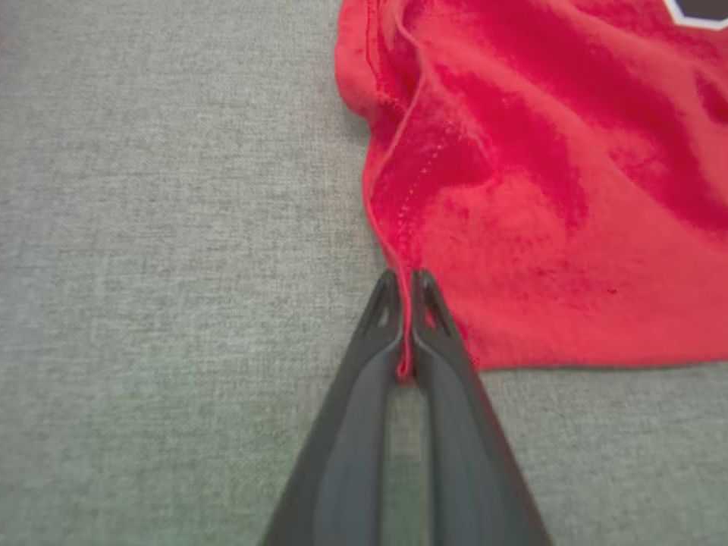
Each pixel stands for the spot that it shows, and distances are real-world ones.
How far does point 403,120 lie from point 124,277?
0.088 metres

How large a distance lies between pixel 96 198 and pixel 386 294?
0.285 feet

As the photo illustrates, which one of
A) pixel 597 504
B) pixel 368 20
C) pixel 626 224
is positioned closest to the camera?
pixel 597 504

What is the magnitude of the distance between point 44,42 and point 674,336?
0.773ft

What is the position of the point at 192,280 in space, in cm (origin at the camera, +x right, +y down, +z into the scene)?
(-4.4, 0.2, 10.0)

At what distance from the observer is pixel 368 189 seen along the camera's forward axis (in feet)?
0.353

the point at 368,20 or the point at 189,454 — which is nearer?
the point at 189,454

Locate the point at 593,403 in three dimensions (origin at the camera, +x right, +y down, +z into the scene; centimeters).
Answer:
(5.9, 3.4, 9.1)

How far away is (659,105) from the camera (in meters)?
0.111

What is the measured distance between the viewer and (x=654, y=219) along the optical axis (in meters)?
0.105

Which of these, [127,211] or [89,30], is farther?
[89,30]

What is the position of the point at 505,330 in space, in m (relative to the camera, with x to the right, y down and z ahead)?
(0.038, 0.015, 0.097)

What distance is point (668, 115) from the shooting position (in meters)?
0.110

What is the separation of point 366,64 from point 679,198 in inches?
4.43

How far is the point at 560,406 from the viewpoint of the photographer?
0.296ft

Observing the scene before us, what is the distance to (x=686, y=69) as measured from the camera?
0.111 m

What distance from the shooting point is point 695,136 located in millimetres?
107

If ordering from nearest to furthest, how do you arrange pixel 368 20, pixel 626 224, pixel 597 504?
pixel 597 504
pixel 626 224
pixel 368 20

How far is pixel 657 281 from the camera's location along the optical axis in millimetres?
100

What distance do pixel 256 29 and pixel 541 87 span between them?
0.109m

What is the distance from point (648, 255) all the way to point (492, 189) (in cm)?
5.0

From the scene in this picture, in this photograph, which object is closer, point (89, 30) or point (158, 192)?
point (158, 192)

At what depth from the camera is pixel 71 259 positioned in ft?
0.332
